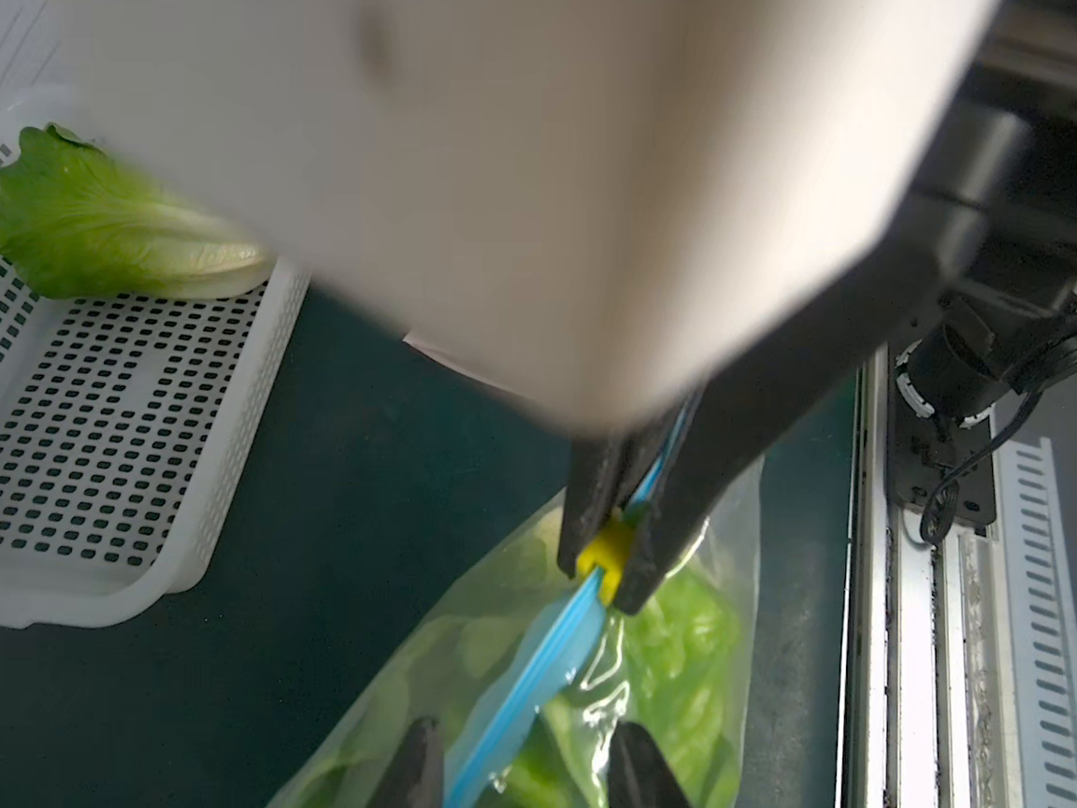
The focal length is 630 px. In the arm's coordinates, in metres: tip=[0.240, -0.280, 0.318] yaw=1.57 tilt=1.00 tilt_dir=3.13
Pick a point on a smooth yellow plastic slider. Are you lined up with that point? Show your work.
Smooth yellow plastic slider: at (608, 552)
Going straight down, the gripper lands at: (526, 778)
Gap right in the image ≈ 0.014 m
Gap up in the image ≈ 0.032 m
Image right, in the arm's axes = (cos(yaw), sin(yaw)) = (cos(1.57), sin(1.57)) = (0.001, 1.000)
Image up, in the arm's axes = (-sin(yaw), cos(yaw)) = (-1.000, 0.001)
Move = gap right × image right + gap up × image up = 0.014 × (0.001, 1.000) + 0.032 × (-1.000, 0.001) = (-0.032, 0.014) m
Target = tip + move = (0.240, -0.280) + (-0.032, 0.014) = (0.208, -0.266) m
Distance to move = √((-0.032)² + 0.014²) = 0.035 m
Lined up (within 0.02 m)? 0.035 ≥ 0.02, so no
